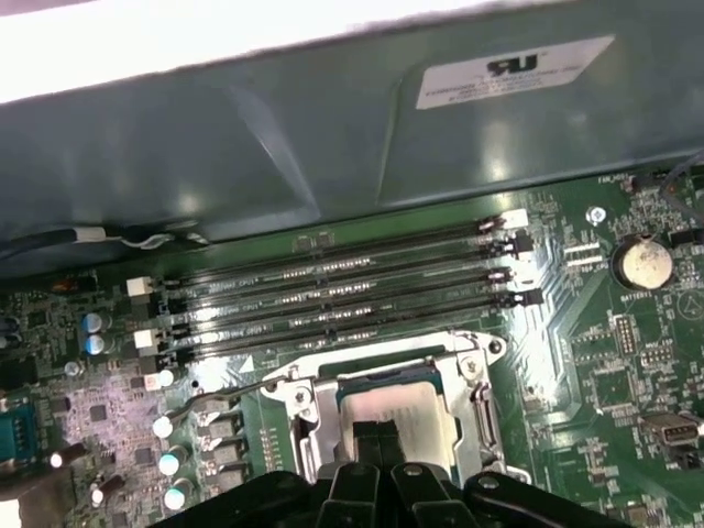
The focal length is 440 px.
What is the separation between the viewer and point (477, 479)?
110 mm

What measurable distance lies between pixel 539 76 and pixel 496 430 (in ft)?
0.462

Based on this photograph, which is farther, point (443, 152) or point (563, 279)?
point (563, 279)

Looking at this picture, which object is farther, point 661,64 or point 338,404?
point 338,404

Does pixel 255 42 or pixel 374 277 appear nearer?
pixel 255 42

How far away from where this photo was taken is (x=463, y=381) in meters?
0.175

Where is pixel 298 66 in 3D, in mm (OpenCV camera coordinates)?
(-7, -29, 62)

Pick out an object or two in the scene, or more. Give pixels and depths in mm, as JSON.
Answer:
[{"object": "CPU socket", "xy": [301, 413], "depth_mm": 178}]

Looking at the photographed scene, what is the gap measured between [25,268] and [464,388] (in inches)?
6.77

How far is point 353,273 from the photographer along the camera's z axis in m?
0.181

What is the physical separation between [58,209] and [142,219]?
30 mm

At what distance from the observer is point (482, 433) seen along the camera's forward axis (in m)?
0.174

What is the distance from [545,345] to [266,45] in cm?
16.5

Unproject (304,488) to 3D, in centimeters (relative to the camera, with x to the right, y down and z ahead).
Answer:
(-1.1, 5.3, 10.4)

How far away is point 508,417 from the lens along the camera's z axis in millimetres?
179

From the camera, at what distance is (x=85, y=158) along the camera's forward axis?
0.286ft

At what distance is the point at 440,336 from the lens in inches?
7.08

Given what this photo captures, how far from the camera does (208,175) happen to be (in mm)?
111
